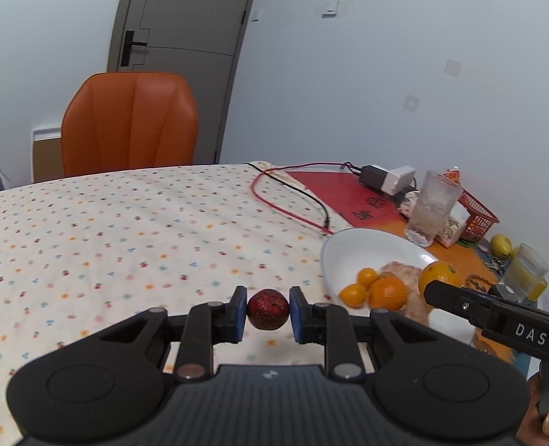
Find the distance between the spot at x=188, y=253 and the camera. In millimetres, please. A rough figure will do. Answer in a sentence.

That's 288 millimeters.

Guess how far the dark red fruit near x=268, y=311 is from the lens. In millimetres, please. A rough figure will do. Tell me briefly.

132 millimeters, roughly.

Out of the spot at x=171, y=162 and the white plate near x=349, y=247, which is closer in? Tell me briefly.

the white plate near x=349, y=247

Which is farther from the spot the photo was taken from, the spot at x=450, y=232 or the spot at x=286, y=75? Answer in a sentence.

The spot at x=286, y=75 is deeper.

